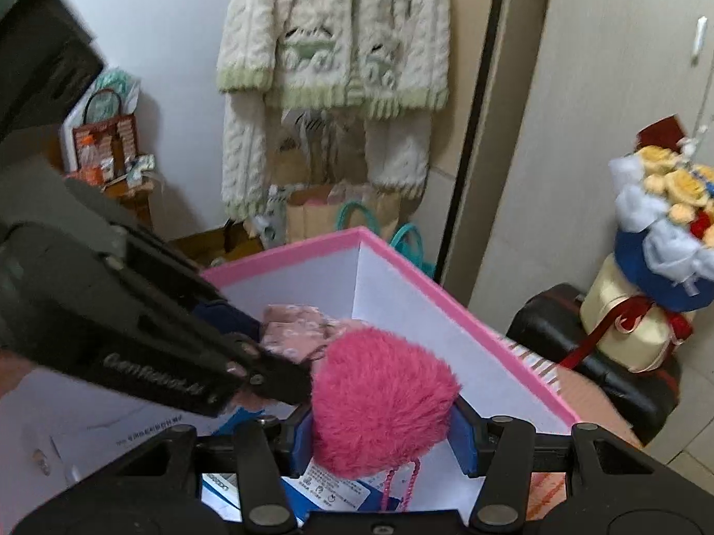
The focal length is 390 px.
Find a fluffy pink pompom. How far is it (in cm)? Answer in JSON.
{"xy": [383, 395], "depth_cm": 12.2}
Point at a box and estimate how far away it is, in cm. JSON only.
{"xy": [346, 274], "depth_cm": 29.8}
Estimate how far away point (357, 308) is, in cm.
32.4
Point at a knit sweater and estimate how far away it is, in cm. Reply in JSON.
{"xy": [320, 28], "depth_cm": 64.0}
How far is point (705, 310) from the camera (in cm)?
55.9
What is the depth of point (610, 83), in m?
0.534
